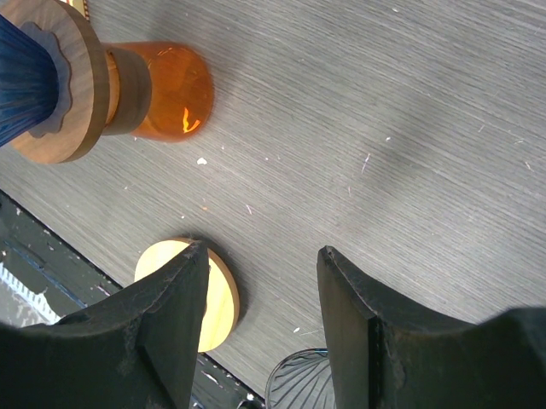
A string stretched from the surface at (x=147, y=303) to the surface at (x=510, y=88) would measure 27 centimetres.
A string stretched from the surface at (x=438, y=135) to the surface at (x=261, y=48) would measure 16 centimetres.
A string stretched from the surface at (x=164, y=59) to the surface at (x=432, y=216) would measure 24 centimetres.
Relative to the surface at (x=261, y=48), the surface at (x=88, y=295) is further back by 15 centimetres.
The surface at (x=510, y=88) is more remote from the camera than the surface at (x=147, y=303) by 16 centimetres.
From the viewpoint of this photo, the surface at (x=164, y=59) is 29 centimetres away.
The surface at (x=438, y=135) appears at a camera distance of 27 centimetres.
